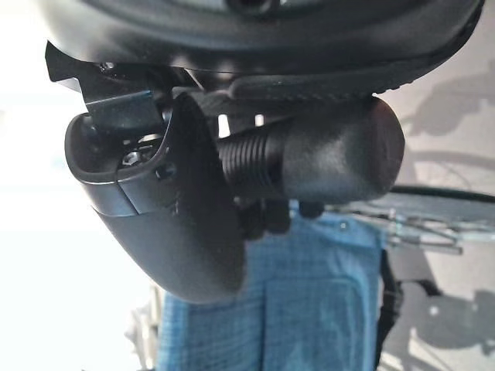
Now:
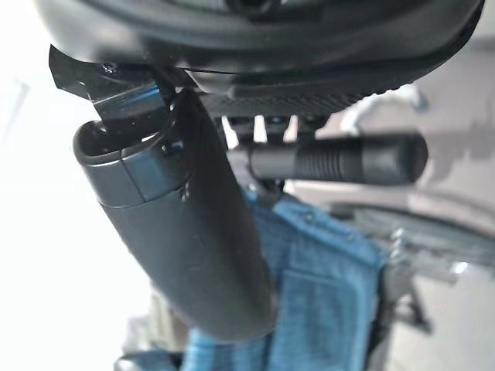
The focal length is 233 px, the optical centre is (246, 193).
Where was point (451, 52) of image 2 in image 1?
on the gripper
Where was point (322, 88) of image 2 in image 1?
on the gripper
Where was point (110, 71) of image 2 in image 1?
on the gripper
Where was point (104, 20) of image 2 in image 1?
on the gripper
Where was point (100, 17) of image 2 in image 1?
on the gripper
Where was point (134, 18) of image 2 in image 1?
on the gripper
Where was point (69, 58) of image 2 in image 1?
on the gripper
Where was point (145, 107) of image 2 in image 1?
on the gripper
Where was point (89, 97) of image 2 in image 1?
on the gripper
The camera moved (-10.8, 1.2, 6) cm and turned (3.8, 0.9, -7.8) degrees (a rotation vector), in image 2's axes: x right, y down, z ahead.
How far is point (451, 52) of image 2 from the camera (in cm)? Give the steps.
In image 1: it moves with the camera, so can't triangulate
Estimated depth: about 6.0 cm
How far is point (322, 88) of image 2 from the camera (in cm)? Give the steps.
In image 1: it moves with the camera, so can't triangulate
Estimated depth: about 6.4 cm
